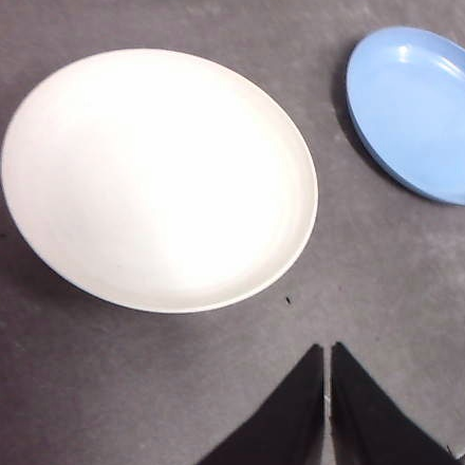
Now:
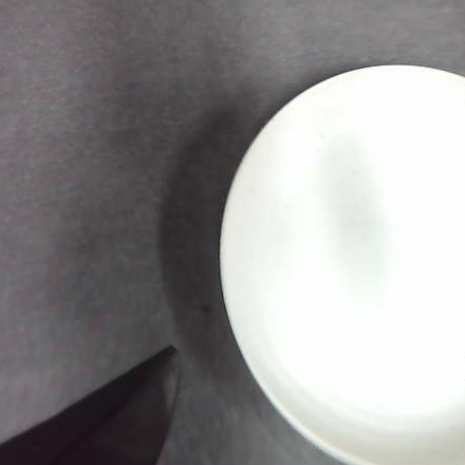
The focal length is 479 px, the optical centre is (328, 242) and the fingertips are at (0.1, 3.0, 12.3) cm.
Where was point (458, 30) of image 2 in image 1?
[193, 33]
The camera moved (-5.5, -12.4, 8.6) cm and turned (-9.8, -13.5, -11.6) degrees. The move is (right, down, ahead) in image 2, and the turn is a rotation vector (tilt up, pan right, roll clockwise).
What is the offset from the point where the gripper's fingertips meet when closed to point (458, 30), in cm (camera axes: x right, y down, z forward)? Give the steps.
Match in image 1: (193, 33)
Lens distortion: small
Corrected for the turn = (193, 33) rotated by (9.8, 13.5, 11.6) degrees = (357, -79)
Parallax in y = -79 - 30 = -109 px
Pixels from centre = -79 - 242 = -321 px
Depth = (focal length * move down - pixels from centre * move ahead) / parallax = (479 * (-12.4) - (-321) * 8.6) / (-109) = (-5939.6 - (-2760.6)) / (-109) = -3179 / (-109) = 29.2 cm
Right of the camera = (x - centre x) * depth / focal length = (458 - 328) * 29.2 / 479 = 7.9 cm
Down from the camera = (y - centre y) * depth / focal length = (30 - 242) * 29.2 / 479 = -12.9 cm
Offset = (right, down, depth) - fingertips = (7.9, -12.9, 29.2) - (0.1, 3.0, 12.3) = (7.8, -15.9, 16.9) cm
Between the fingers? no
